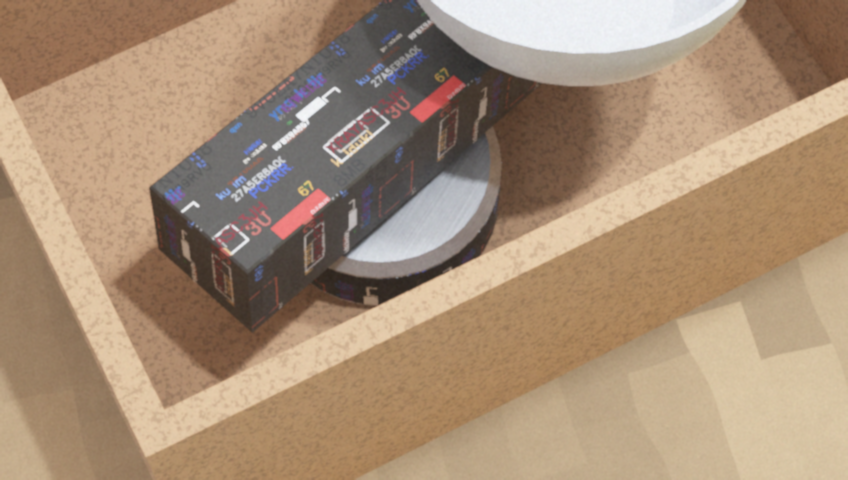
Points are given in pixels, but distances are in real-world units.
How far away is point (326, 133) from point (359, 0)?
12.9 cm

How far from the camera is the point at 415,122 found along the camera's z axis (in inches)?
25.24

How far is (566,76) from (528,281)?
66 mm

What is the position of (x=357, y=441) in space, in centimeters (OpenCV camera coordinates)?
(-2.2, 6.6, 64.5)

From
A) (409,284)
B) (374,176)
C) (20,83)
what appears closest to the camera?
(374,176)

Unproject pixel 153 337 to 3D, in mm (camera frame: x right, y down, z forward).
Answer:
(-96, 35, 699)

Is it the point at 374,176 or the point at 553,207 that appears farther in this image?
the point at 553,207

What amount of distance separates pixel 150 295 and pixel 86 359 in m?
0.032

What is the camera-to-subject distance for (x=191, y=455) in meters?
0.577

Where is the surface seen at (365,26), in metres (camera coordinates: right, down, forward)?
(-0.020, -0.072, 0.661)

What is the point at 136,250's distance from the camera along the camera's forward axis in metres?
0.712

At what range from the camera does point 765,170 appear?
61.1cm

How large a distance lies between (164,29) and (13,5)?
7.6 cm

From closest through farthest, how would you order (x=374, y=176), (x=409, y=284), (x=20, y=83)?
1. (x=374, y=176)
2. (x=409, y=284)
3. (x=20, y=83)

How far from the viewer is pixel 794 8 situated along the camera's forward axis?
0.739 meters

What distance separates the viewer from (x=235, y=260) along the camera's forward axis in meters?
0.612

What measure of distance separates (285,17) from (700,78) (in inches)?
6.26

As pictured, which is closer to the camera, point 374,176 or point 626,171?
point 374,176

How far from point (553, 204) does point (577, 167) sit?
0.018m

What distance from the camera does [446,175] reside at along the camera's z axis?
2.248 feet

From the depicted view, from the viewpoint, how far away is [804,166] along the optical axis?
62.6cm

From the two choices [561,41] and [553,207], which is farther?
[553,207]

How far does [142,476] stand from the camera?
2.237 ft
